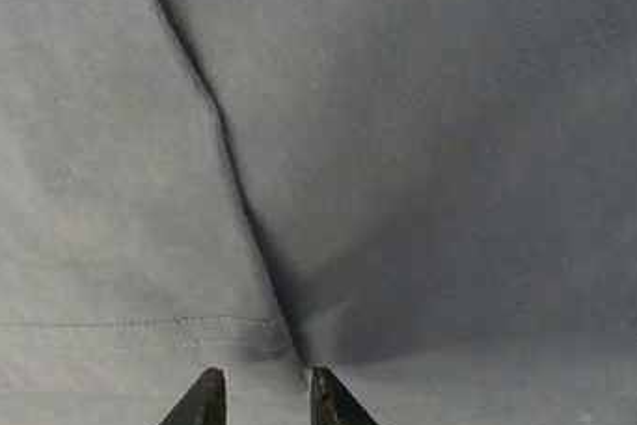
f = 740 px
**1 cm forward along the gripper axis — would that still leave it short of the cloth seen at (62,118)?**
yes

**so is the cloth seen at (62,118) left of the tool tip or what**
yes

